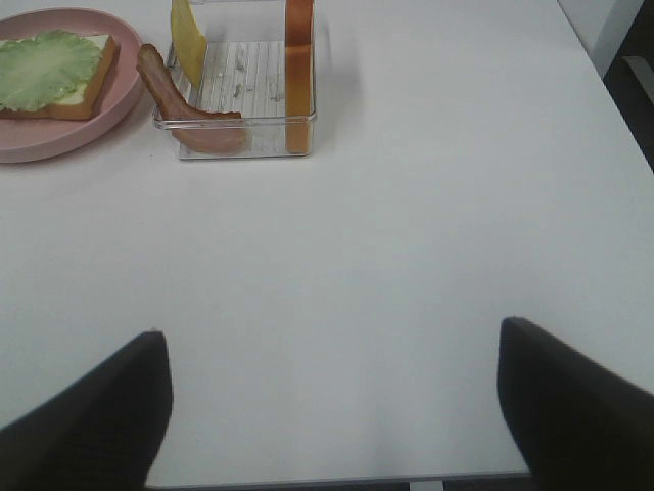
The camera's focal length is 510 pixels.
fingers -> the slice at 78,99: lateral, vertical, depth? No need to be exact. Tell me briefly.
Estimate: 215 mm left, 14 mm up and 376 mm forward.

